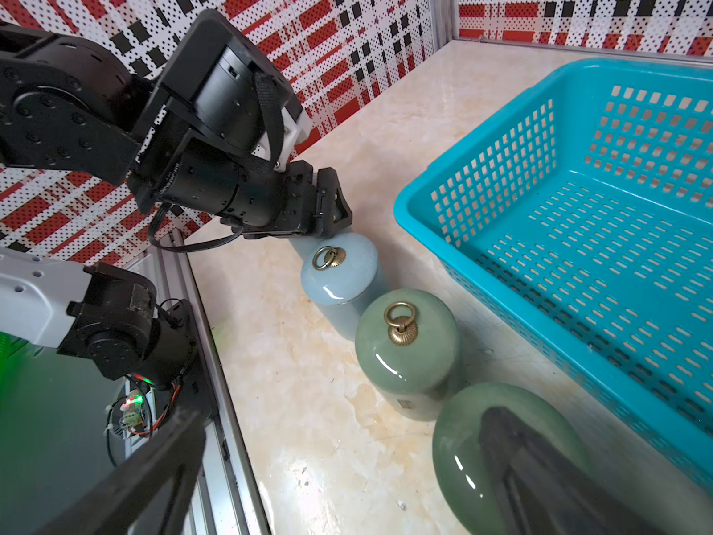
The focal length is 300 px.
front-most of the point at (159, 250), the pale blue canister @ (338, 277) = The pale blue canister @ (338, 277)
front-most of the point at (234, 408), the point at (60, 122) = The point at (60, 122)
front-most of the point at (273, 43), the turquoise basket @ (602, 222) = The turquoise basket @ (602, 222)
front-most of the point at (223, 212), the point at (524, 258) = The point at (223, 212)
